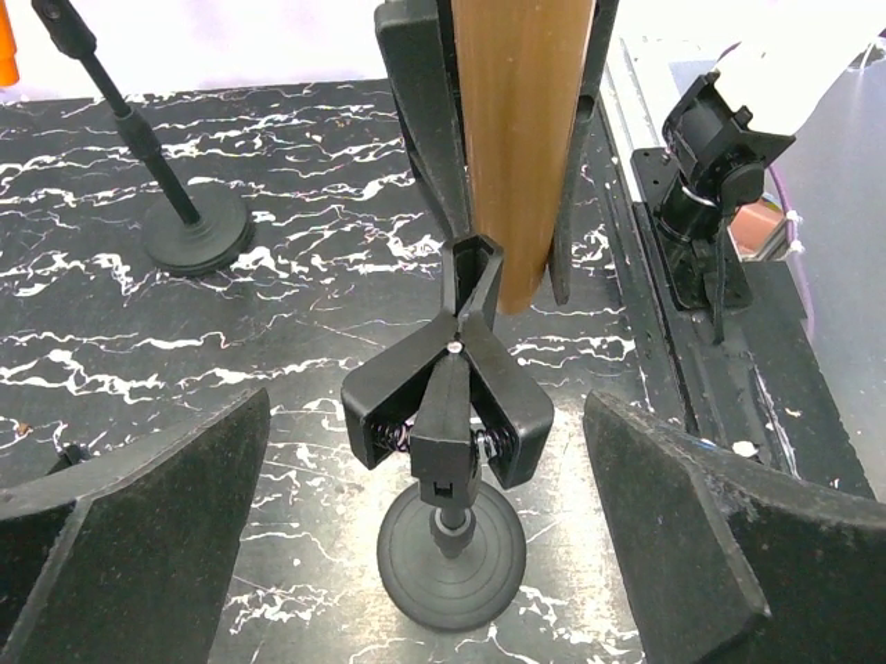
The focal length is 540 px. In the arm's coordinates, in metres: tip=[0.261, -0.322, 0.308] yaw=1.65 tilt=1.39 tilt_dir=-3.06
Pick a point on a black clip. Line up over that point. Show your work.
Black clip: at (450, 367)
Where the gripper would land: (426, 402)
Gap right in the image ≈ 0.007 m
Gap up in the image ≈ 0.003 m
Image right, in the arm's axes = (cos(yaw), sin(yaw)) = (cos(1.65), sin(1.65)) = (-0.079, 0.997)
Image up, in the arm's axes = (-sin(yaw), cos(yaw)) = (-0.997, -0.079)
Move = gap right · image right + gap up · image up = 0.007 · (-0.079, 0.997) + 0.003 · (-0.997, -0.079) = (-0.004, 0.007) m
Goal = tip + move = (0.261, -0.322) + (-0.004, 0.007) = (0.257, -0.315) m
Distance to move = √((-0.004)² + 0.007²) = 0.008 m
Lined up before the move (within 0.02 m)? 0.008 < 0.02, so yes
